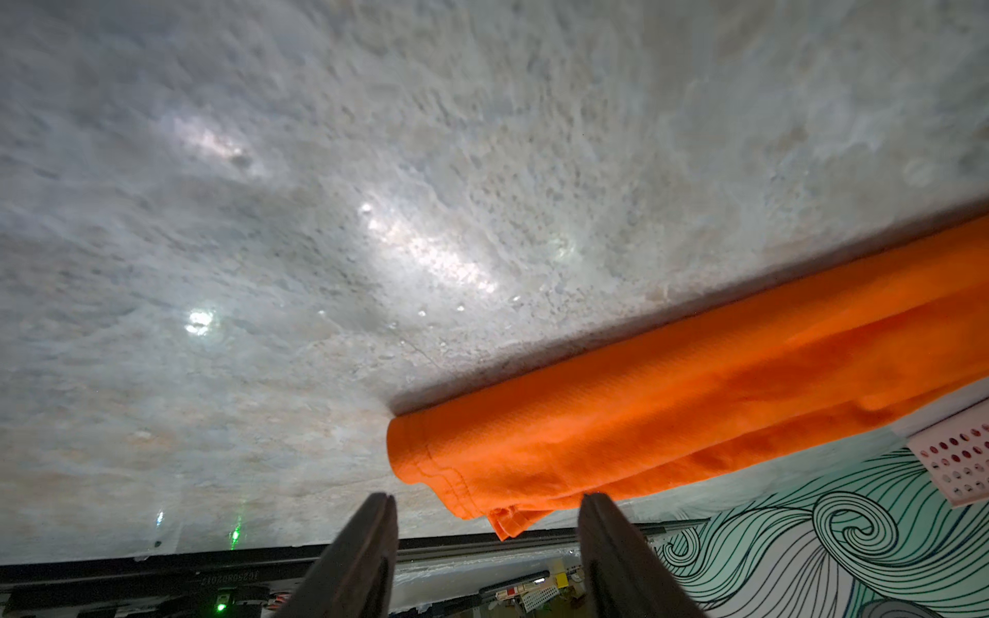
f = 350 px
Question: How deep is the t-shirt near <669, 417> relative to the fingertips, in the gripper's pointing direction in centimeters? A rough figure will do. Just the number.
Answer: 6

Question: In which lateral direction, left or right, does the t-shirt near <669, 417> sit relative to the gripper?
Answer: right

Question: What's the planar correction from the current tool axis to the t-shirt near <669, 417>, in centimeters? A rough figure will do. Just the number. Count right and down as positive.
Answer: [8, 2]

